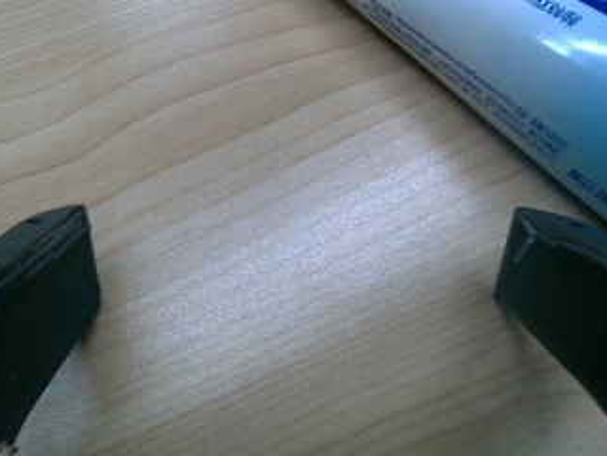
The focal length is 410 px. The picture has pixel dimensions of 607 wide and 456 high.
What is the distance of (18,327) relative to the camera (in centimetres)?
6.0

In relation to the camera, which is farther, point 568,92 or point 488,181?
point 488,181

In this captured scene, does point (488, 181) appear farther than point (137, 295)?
Yes

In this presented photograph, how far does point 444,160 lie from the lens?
0.118m

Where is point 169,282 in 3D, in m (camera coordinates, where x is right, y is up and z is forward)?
(-0.033, -0.013, 0.098)

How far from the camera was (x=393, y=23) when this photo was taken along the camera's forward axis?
12.0 cm

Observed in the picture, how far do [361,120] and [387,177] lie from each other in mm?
19

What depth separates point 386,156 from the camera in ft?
0.382

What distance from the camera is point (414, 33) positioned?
0.116 meters

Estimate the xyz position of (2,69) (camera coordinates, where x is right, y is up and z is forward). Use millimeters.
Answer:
(-91, 48, 116)

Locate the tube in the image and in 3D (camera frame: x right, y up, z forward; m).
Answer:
(535, 86), at (0.054, 0.033, 0.100)

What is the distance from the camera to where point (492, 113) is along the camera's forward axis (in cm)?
11.2

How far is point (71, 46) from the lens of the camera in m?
0.122

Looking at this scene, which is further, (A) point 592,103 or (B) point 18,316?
(A) point 592,103

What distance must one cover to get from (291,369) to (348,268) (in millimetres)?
28

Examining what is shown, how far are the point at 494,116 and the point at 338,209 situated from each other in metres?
0.048

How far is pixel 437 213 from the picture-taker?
0.366ft

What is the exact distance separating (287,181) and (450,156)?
4.7cm
